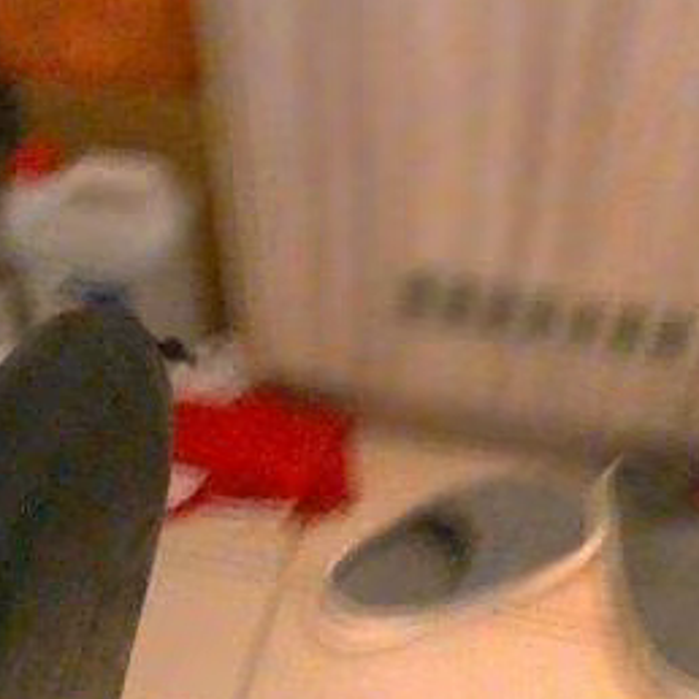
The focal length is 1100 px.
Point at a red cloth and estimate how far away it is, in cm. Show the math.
Pixel: (277, 448)
Endpoints: (262, 388), (262, 499)
Size in the image = 499 - 388 = 111 px
Real size ≈ 10.3 cm
Depth = focal length × real size / size in the image = 1100 × 10.3 / 111 = 102.1 cm
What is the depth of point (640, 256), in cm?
80.8
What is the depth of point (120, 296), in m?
0.960
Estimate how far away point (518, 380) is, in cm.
92.0
